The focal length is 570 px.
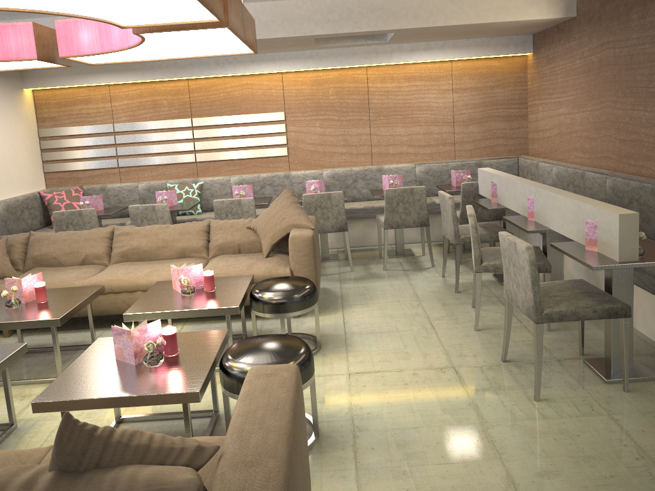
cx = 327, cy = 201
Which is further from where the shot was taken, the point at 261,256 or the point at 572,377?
the point at 261,256

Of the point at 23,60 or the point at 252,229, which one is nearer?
the point at 23,60

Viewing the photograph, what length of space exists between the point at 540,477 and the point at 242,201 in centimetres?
352

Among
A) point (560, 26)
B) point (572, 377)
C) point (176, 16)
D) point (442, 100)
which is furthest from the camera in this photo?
point (442, 100)

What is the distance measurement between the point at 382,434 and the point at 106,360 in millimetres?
1287

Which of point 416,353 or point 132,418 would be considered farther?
point 416,353

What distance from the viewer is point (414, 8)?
5.09 metres

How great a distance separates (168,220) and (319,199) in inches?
54.8

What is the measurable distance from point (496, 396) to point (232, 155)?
4471mm

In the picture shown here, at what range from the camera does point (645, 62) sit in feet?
13.3

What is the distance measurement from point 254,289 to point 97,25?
183cm

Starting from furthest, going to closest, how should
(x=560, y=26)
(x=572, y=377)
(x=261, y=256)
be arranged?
(x=560, y=26)
(x=261, y=256)
(x=572, y=377)

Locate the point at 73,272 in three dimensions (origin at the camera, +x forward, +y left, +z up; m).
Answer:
(4.30, 1.93, -0.55)

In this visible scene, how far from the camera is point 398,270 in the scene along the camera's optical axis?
205 inches

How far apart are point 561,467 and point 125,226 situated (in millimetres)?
3619

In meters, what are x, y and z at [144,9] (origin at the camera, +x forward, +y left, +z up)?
(2.27, 0.74, 0.77)

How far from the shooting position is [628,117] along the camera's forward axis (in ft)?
14.3

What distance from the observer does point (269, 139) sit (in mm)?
6521

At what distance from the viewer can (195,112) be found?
6.49 m

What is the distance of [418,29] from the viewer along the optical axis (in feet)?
17.1

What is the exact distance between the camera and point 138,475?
1.27 m

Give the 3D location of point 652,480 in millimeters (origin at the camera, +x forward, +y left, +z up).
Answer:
(2114, -1213, -1045)

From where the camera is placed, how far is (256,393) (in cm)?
169
